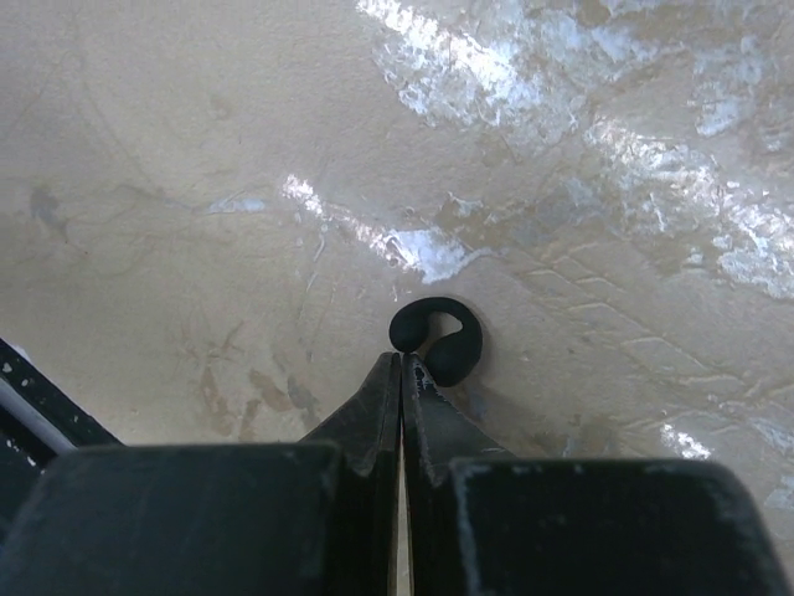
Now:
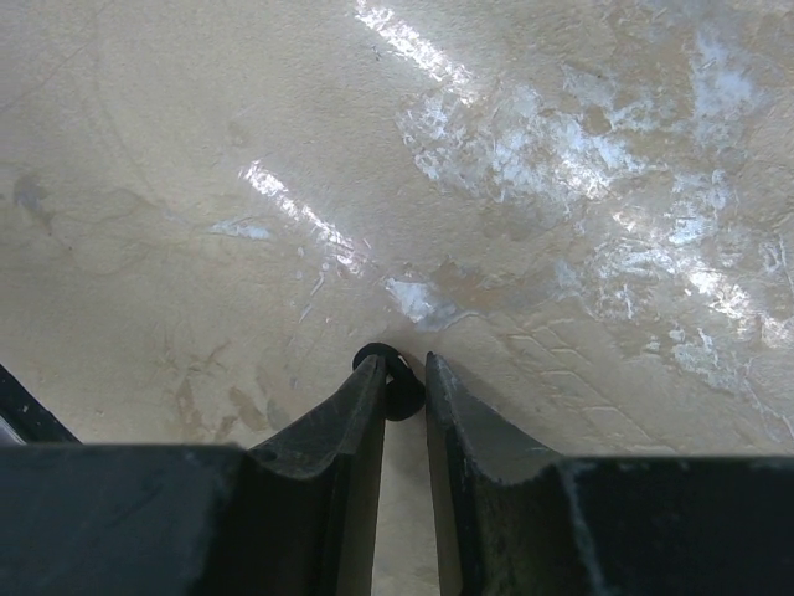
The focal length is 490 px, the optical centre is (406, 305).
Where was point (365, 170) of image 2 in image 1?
[350, 118]
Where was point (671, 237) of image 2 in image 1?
[700, 128]
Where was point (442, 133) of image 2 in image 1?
[423, 61]
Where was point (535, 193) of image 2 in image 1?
[533, 107]
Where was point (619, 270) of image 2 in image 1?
[642, 177]
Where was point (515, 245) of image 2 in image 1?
[520, 169]
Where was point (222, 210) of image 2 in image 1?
[217, 188]
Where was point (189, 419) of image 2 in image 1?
[215, 407]
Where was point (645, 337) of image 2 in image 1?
[684, 250]
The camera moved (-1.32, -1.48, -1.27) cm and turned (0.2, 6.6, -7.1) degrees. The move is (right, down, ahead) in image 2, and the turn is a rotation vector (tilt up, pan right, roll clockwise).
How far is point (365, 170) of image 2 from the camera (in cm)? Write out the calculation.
In image 1: (350, 118)
Lens distortion: small
Corrected for the turn = (350, 118) rotated by (-0.2, -6.6, 7.1) degrees = (316, 108)
Disparity in y = 108 − 170 = -62 px
Pixels from centre = 108 − 305 = -197 px
Depth = (focal length × move down − pixels from centre × move ahead) / disparity = (490 × (-1.48) − (-197) × (-1.27)) / (-62) = (-725.2 − 250.19) / (-62) = -975.39 / (-62) = 15.7 cm
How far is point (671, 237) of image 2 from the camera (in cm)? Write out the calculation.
In image 1: (700, 128)
Lens distortion: small
Corrected for the turn = (700, 128) rotated by (-0.2, -6.6, 7.1) degrees = (646, 173)
Disparity in y = 173 − 237 = -64 px
Pixels from centre = 173 − 305 = -132 px
Depth = (focal length × move down − pixels from centre × move ahead) / disparity = (490 × (-1.48) − (-132) × (-1.27)) / (-64) = (-725.2 − 167.64) / (-64) = -892.84 / (-64) = 14.0 cm
